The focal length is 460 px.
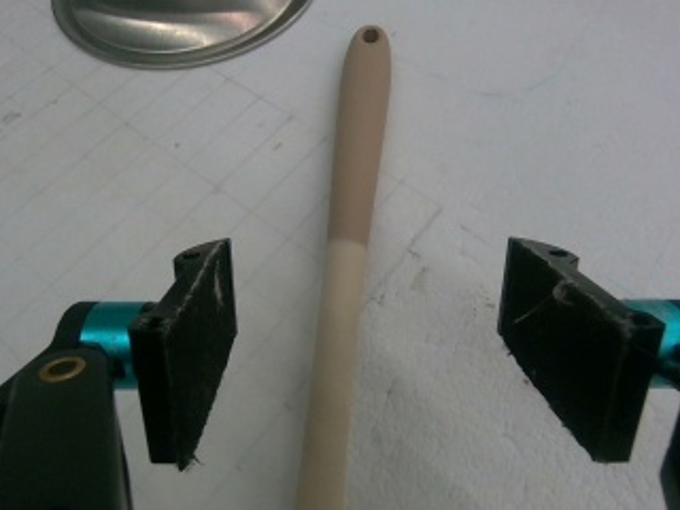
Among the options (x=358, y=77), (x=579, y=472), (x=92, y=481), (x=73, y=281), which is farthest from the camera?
(x=358, y=77)

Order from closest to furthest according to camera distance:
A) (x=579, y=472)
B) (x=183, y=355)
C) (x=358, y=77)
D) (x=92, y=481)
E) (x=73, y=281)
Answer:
(x=92, y=481) < (x=183, y=355) < (x=579, y=472) < (x=73, y=281) < (x=358, y=77)

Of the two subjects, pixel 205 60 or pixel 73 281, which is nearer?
pixel 73 281

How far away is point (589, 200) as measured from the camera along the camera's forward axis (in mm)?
184

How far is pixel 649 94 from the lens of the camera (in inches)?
8.21

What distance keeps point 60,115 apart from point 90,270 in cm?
8.5

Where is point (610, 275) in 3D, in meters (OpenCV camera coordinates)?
(0.098, 0.007, 0.171)

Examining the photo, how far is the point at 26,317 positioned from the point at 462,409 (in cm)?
15.7

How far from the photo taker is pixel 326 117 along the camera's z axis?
204 millimetres

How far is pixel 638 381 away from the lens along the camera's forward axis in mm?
71

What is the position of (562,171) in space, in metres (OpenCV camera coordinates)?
(0.090, -0.034, 0.191)

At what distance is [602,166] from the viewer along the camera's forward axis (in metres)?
0.191

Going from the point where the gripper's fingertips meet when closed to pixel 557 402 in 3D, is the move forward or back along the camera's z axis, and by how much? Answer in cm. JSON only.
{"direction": "back", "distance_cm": 2.7}

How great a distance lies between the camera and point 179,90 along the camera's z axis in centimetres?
21.2

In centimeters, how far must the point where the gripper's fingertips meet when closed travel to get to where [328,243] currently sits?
6.2

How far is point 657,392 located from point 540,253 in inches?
3.80

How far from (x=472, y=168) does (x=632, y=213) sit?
62 millimetres

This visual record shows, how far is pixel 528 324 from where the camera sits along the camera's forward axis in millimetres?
94

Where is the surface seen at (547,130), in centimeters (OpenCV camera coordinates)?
(8.8, -5.3, 20.0)

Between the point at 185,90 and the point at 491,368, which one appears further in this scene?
the point at 185,90

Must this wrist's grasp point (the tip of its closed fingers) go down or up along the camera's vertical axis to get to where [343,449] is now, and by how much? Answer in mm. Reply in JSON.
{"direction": "down", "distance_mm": 54}

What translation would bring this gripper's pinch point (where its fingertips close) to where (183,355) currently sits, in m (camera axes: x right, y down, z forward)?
(-0.028, 0.009, -0.044)

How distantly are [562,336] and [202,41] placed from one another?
0.208 metres

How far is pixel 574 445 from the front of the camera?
145 mm

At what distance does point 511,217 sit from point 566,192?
26mm

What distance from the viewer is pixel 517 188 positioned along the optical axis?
0.187m

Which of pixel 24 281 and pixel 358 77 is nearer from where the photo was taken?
pixel 24 281
